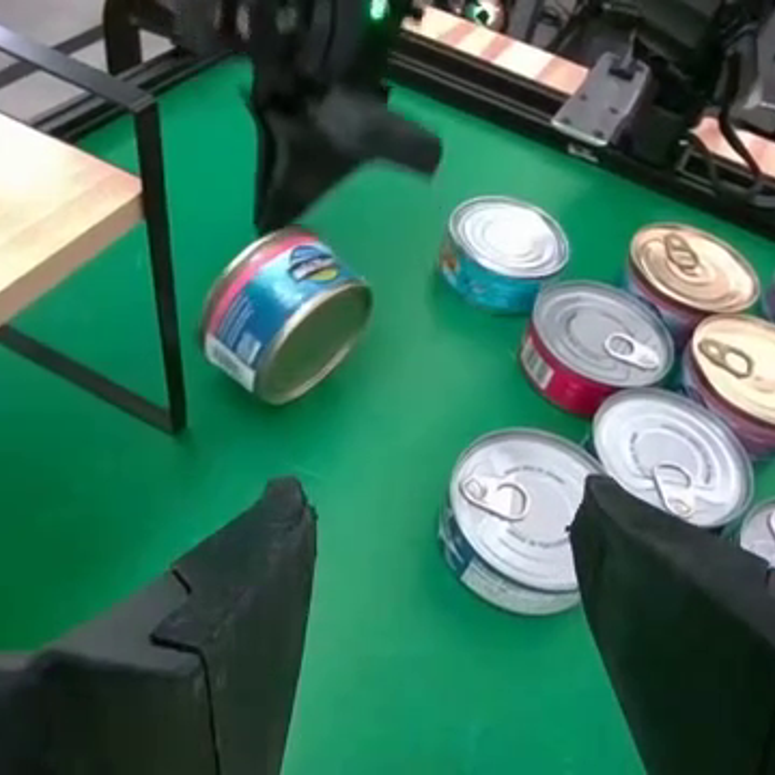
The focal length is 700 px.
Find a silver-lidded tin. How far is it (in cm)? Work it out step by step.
Pixel: (522, 472)
Opposite edges: (501, 609), (528, 430)
Apparent span = √((528 − 501)² + (609 − 430)²) = 181 px
Physical span ≈ 9.0 cm
Distance from the camera = focal length × physical span / apparent span = 700 × 9.0 / 181 = 34.8 cm
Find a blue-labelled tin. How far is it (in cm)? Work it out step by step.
Pixel: (502, 257)
Opposite edges: (446, 236), (556, 272)
Apparent span = √((556 − 446)² + (272 − 236)²) = 116 px
Physical span ≈ 7.4 cm
Distance from the camera = focal length × physical span / apparent span = 700 × 7.4 / 116 = 44.7 cm
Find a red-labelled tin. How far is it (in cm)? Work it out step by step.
Pixel: (597, 351)
Opposite edges: (527, 325), (664, 377)
Apparent span = √((664 − 527)² + (377 − 325)²) = 147 px
Physical span ≈ 8.3 cm
Distance from the camera = focal length × physical span / apparent span = 700 × 8.3 / 147 = 39.5 cm
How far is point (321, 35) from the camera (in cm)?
33.2
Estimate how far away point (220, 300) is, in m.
0.339
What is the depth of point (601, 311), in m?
0.426
